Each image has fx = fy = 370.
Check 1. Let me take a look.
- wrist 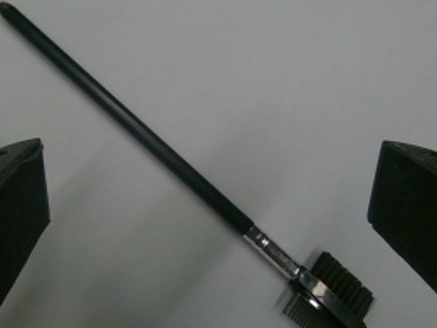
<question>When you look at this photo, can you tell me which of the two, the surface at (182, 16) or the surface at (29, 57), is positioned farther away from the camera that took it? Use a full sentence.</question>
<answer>When the surface at (182, 16) and the surface at (29, 57) are compared by camera distance, the farther is the surface at (182, 16).</answer>
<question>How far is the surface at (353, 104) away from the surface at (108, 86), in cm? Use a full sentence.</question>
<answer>The straight-line distance between the surface at (353, 104) and the surface at (108, 86) is 10 cm.</answer>
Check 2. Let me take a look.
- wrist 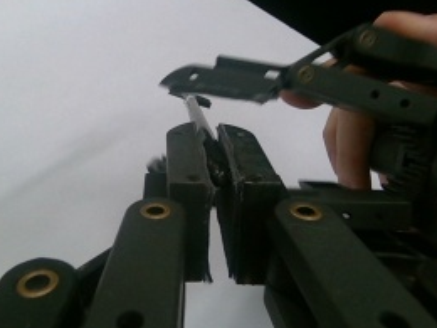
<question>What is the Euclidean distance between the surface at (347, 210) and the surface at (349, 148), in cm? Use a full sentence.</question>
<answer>The segment joining the surface at (347, 210) and the surface at (349, 148) has a length of 7 cm.</answer>
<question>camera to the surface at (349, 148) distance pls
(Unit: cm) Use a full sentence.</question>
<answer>The distance between the lens and the surface at (349, 148) is 18 cm.</answer>
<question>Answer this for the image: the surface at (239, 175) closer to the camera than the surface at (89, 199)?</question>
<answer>yep</answer>
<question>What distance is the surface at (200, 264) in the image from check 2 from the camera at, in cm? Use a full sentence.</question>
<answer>From where the picture was taken, the surface at (200, 264) in the image from check 2 is about 8 cm away.</answer>
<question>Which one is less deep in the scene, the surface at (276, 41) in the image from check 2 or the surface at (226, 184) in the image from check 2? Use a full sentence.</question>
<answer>Between the surface at (276, 41) in the image from check 2 and the surface at (226, 184) in the image from check 2, the lens is nearest to the surface at (226, 184) in the image from check 2.</answer>
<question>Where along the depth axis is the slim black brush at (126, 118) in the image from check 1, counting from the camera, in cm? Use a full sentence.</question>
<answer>Relative to the camera, the slim black brush at (126, 118) in the image from check 1 sits at a depth of 12 cm.</answer>
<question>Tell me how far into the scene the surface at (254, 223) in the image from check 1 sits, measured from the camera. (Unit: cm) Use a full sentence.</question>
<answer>Seen from the camera, the surface at (254, 223) in the image from check 1 lies at a depth of 13 cm.</answer>
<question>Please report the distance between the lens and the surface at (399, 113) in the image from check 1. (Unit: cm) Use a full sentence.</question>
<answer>The picture puts the surface at (399, 113) in the image from check 1 at a depth of 16 cm.</answer>
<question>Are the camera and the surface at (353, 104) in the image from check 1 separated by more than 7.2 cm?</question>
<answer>yep</answer>
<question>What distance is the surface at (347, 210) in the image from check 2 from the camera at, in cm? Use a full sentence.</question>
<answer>Seen from the camera, the surface at (347, 210) in the image from check 2 lies at a depth of 11 cm.</answer>
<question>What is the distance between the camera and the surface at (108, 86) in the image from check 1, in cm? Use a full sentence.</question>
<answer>Seen from the camera, the surface at (108, 86) in the image from check 1 lies at a depth of 12 cm.</answer>
